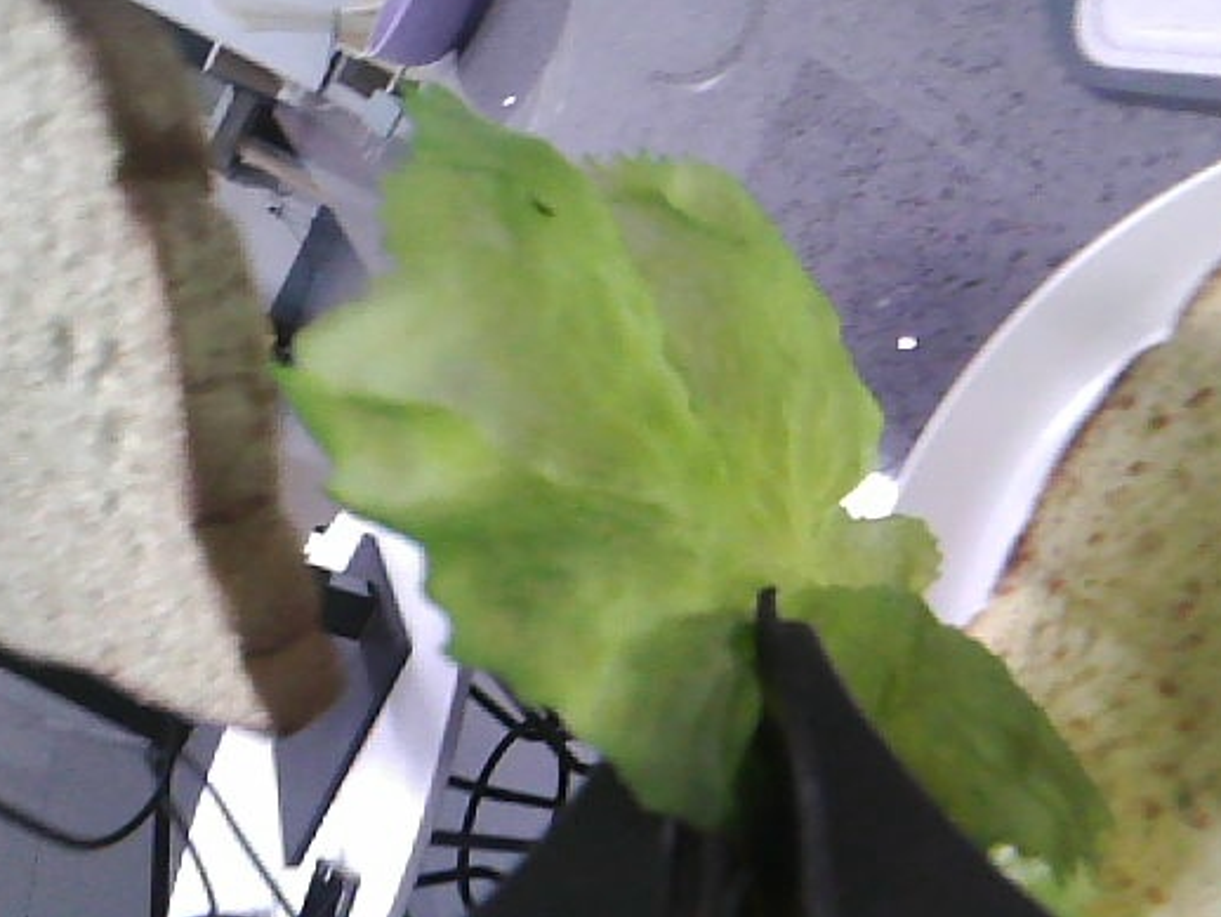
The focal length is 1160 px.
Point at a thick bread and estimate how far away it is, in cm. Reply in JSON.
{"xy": [137, 557], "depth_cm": 20.5}
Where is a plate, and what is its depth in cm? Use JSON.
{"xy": [974, 475], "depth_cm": 24.6}
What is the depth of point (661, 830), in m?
0.08
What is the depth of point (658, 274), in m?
0.12
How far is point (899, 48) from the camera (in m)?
0.37
